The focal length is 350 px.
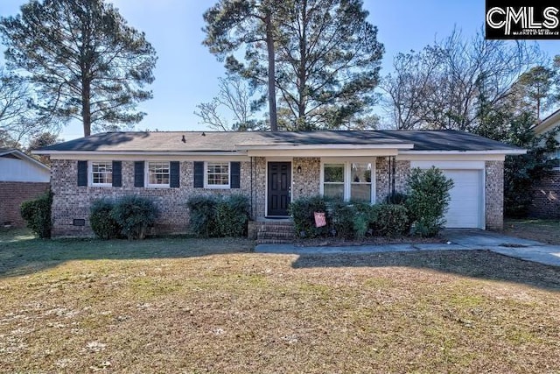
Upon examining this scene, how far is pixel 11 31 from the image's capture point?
1938 centimetres

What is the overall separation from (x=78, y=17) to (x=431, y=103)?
2267 cm

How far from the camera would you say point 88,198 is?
12.5m

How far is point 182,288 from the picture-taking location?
5.30 m

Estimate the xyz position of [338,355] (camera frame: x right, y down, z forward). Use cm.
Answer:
(53, 153, 317)

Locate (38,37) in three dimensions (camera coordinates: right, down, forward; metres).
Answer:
(-13.59, -8.41, 19.50)

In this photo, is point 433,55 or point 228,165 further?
point 433,55

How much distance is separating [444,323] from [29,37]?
24319 millimetres

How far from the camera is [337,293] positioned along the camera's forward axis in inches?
195

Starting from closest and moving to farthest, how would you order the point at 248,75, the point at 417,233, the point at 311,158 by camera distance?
the point at 417,233 < the point at 311,158 < the point at 248,75

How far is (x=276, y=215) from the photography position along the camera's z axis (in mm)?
12289

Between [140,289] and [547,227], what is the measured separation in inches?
540

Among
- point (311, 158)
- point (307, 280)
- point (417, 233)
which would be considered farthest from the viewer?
point (311, 158)

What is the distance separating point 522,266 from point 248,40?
759 inches

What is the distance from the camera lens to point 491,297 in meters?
4.72

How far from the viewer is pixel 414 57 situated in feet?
80.0

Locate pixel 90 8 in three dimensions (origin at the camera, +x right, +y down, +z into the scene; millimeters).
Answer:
(-11002, -10367, 20156)

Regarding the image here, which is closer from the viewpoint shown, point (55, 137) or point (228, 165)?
point (228, 165)

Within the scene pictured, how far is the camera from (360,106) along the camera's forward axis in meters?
21.1

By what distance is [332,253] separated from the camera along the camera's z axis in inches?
317

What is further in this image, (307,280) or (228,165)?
(228,165)

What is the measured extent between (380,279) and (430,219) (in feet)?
16.2

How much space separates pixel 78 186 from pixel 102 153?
155 cm
